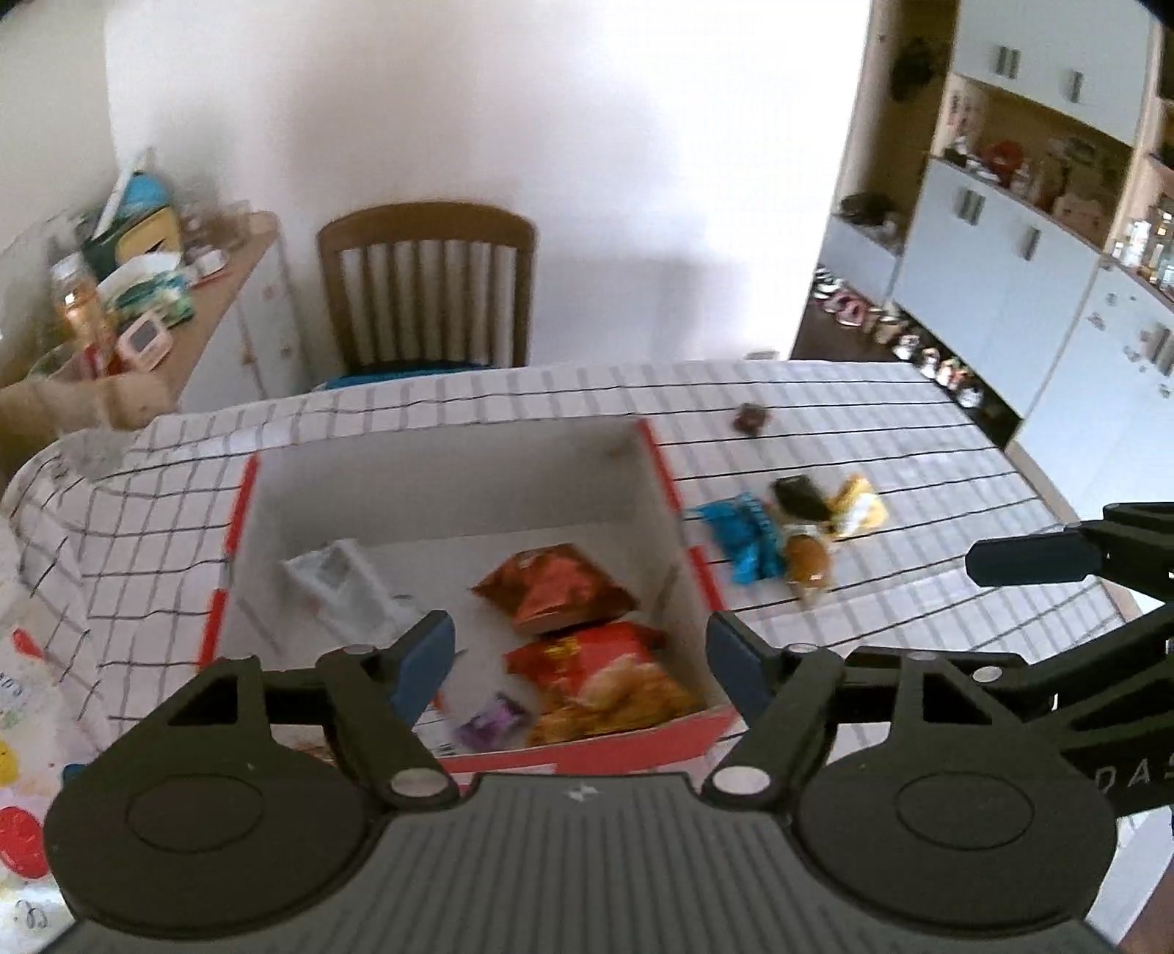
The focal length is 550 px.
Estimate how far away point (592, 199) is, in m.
1.01
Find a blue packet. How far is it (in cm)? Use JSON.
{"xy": [742, 531], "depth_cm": 39.5}
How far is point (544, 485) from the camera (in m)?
0.39
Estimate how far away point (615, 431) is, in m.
0.36
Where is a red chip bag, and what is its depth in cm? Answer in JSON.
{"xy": [602, 674], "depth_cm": 27.0}
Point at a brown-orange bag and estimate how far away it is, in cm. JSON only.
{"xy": [551, 587], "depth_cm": 30.9}
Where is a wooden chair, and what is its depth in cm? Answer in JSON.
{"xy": [430, 287], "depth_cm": 102.6}
